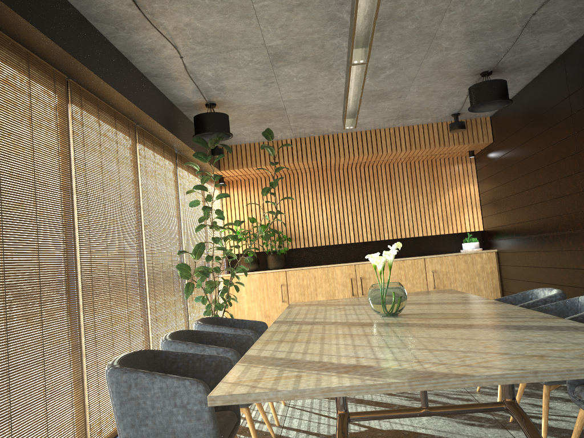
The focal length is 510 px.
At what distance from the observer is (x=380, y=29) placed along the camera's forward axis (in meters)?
4.78

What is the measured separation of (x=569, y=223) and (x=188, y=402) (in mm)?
5251

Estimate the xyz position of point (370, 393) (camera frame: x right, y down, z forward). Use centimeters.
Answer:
(29, 64, 185)

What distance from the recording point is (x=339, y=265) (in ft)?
29.5

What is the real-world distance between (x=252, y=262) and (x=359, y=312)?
526 centimetres

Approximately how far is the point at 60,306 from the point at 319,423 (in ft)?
7.58

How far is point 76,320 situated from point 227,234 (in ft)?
19.4

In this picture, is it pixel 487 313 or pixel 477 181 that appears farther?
pixel 477 181

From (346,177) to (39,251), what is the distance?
271 inches

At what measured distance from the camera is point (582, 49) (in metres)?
5.40

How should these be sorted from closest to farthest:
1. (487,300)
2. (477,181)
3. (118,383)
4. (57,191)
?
(118,383) → (57,191) → (487,300) → (477,181)

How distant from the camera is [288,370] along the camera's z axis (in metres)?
2.21

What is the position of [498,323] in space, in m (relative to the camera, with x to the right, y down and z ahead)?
(1.21, 0.61, 2.98)

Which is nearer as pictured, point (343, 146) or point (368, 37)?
point (368, 37)

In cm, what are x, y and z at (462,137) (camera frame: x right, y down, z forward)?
(285, -137, 848)

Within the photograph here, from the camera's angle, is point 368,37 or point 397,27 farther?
point 397,27

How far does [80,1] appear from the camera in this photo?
150 inches

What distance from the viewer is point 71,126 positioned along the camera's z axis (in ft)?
13.6

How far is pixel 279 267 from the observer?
9.26m

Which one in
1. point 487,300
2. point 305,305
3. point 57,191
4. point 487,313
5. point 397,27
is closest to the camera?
point 487,313

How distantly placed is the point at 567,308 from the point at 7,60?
4.43m

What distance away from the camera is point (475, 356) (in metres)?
2.14

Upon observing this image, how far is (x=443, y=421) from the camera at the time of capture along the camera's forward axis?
13.4ft
